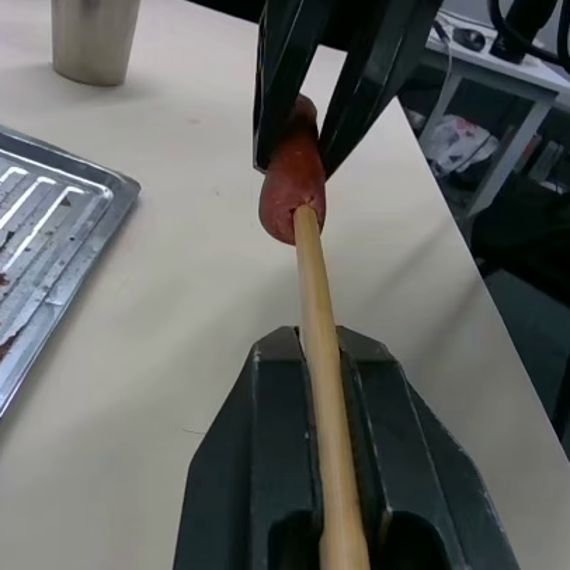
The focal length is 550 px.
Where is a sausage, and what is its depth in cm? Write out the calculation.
Pixel: (295, 174)
Edge pixels: (267, 169), (323, 169)
Size in the image = 323 - 267 = 56 px
Real size ≈ 1.3 cm
Depth = focal length × real size / size in the image = 550 × 1.3 / 56 = 12.8 cm
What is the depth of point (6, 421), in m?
0.159
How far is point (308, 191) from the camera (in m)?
0.126
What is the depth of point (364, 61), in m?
0.129
